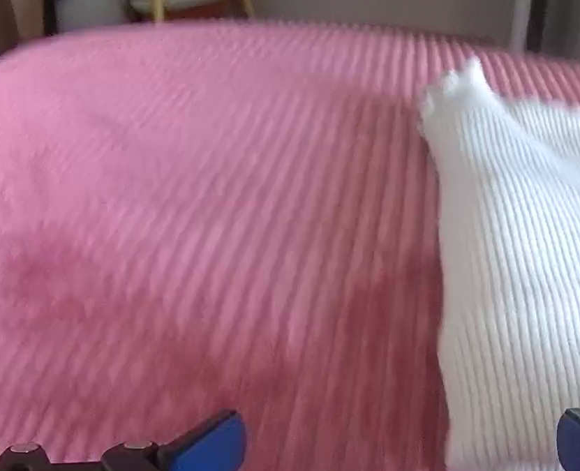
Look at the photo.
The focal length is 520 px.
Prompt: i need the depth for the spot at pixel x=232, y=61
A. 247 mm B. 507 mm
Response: B

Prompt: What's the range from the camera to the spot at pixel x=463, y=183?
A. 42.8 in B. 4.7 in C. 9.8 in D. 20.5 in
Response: C

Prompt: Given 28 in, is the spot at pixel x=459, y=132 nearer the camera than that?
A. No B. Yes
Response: B

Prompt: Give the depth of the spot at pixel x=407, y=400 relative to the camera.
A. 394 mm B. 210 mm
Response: B

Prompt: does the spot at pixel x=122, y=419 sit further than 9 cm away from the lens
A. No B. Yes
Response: B

